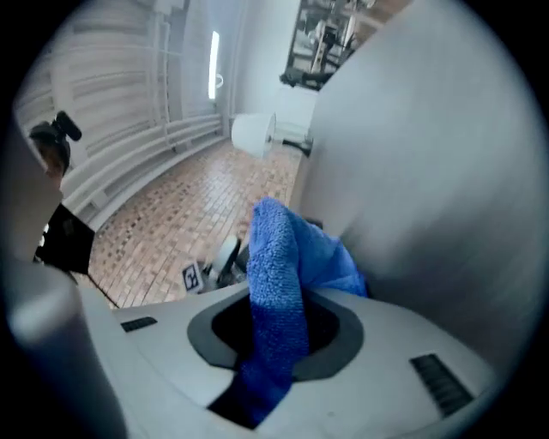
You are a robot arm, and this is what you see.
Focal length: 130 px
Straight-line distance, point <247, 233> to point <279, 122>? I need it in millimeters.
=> 3206mm
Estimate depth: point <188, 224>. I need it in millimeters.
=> 872mm
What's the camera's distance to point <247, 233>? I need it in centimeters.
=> 90.9cm
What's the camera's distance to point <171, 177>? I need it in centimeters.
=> 128.9cm
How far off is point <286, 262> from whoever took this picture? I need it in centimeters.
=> 7.3cm
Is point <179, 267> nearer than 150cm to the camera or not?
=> yep
